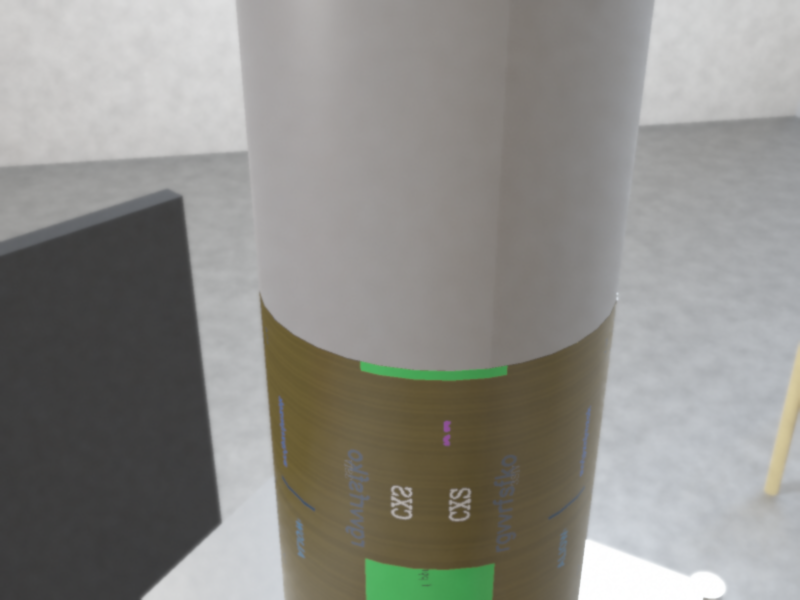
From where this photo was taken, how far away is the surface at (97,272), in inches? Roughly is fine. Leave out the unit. 26
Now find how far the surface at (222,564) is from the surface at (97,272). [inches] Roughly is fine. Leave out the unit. 14
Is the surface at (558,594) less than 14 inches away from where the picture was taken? yes
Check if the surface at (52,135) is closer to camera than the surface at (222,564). no
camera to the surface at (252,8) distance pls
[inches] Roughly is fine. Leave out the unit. 7
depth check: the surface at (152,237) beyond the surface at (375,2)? yes
